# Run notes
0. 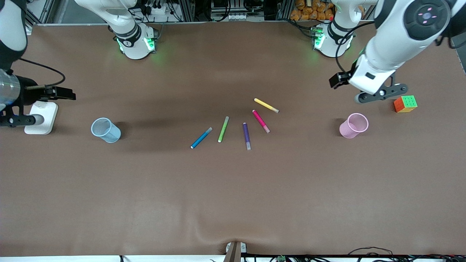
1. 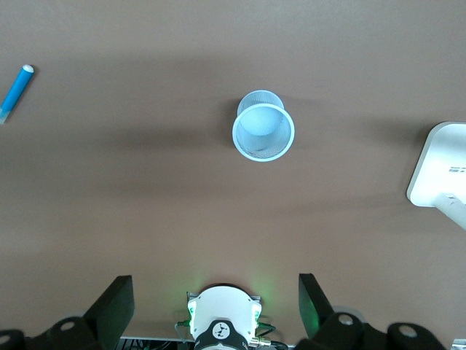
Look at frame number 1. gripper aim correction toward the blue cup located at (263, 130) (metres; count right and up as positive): (+0.066, +0.100)
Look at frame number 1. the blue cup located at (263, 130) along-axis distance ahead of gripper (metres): 0.351
